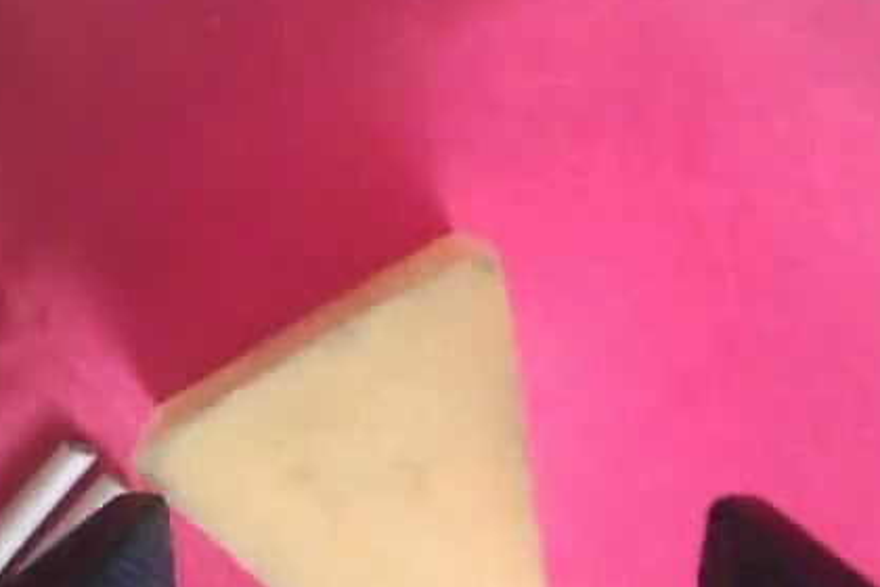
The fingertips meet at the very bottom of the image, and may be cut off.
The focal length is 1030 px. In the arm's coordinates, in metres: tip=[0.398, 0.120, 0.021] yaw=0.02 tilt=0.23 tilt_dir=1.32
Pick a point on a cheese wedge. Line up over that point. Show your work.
Cheese wedge: pixel (399, 535)
Going straight down, the gripper lands at: (443, 555)
Gap right in the image ~ -0.005 m
Gap up in the image ~ 0.002 m
Image right, in the arm's axes = (cos(yaw), sin(yaw)) = (cos(0.02), sin(0.02)) = (1.000, 0.020)
Image up, in the arm's axes = (-sin(yaw), cos(yaw)) = (-0.020, 1.000)
Move = gap right * image right + gap up * image up = -0.005 * (1.000, 0.020) + 0.002 * (-0.020, 1.000) = (-0.005, 0.002) m
New position = tip + move = (0.398, 0.120) + (-0.005, 0.002) = (0.393, 0.122) m
Distance to move = sqrt((-0.005)**2 + 0.002**2) = 0.005 m
Lined up before the move (within 0.02 m)? 0.005 < 0.02, so yes
